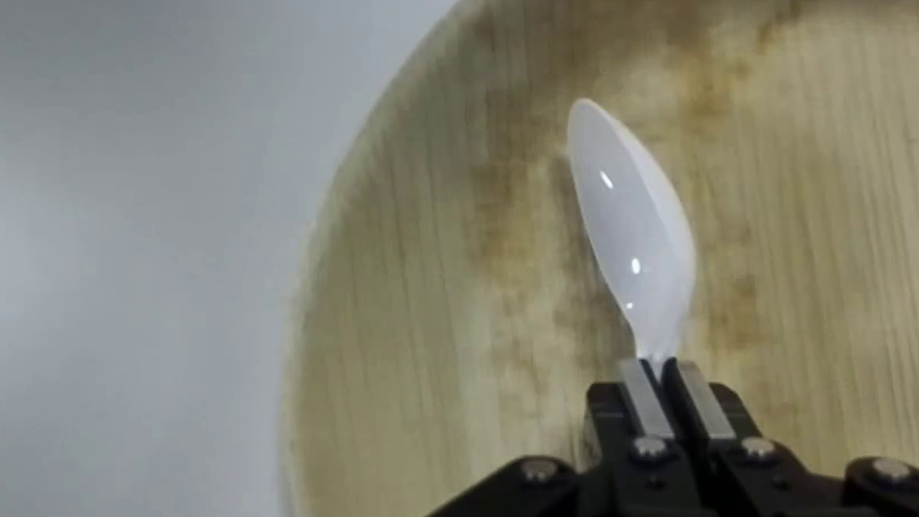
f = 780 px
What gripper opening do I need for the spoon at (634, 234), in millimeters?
My estimate is 22 millimeters.

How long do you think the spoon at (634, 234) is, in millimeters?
I'd guess 57 millimeters.

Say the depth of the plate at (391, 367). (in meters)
Around 0.192 meters.

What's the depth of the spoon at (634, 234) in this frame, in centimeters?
17.2 centimeters.

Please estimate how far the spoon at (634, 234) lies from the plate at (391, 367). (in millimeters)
My estimate is 67 millimeters.

